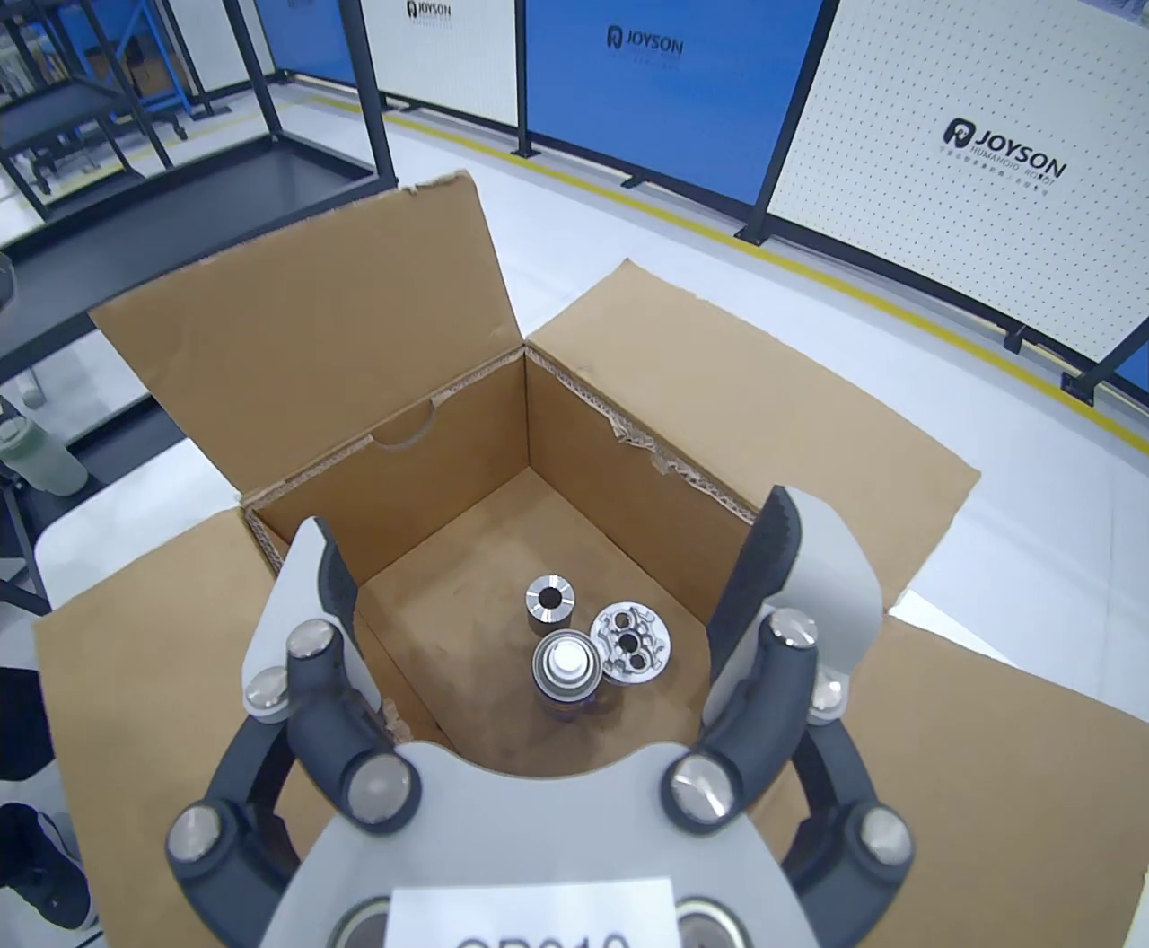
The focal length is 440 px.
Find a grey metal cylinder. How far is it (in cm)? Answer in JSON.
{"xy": [548, 597], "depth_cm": 34.1}
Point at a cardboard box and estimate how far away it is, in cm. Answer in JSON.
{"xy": [348, 364], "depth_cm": 26.0}
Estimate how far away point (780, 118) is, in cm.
166.6
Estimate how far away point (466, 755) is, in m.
0.316
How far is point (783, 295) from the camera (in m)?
1.728
